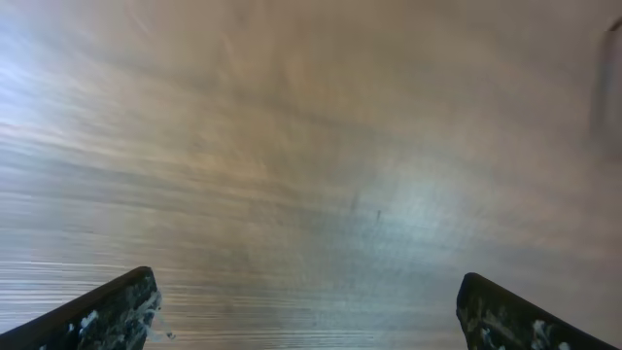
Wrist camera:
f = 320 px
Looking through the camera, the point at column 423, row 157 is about 0.227 meters away.
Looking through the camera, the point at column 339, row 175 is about 0.203 meters away.
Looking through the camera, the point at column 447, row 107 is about 0.232 meters away.
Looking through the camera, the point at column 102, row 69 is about 0.151 meters away.
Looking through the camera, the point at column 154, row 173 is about 0.162 meters away.
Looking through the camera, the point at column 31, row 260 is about 0.146 meters away.
